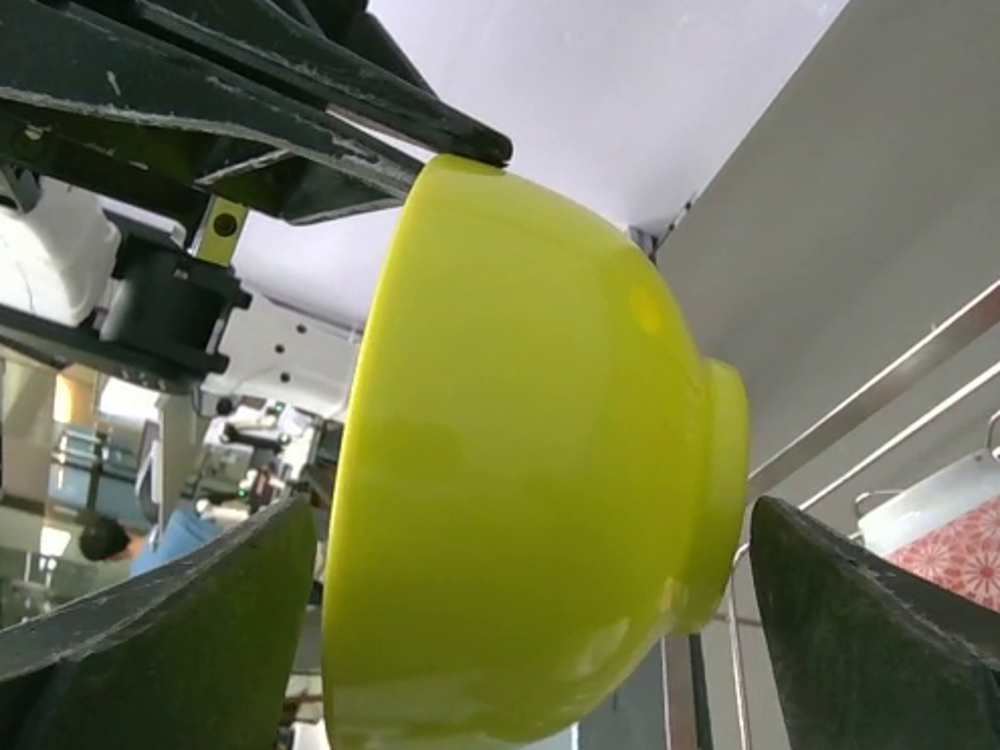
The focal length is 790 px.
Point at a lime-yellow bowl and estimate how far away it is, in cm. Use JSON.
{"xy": [540, 504], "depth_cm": 10.9}
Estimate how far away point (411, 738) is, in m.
0.124
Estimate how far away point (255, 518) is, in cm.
12.9
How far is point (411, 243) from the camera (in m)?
0.109
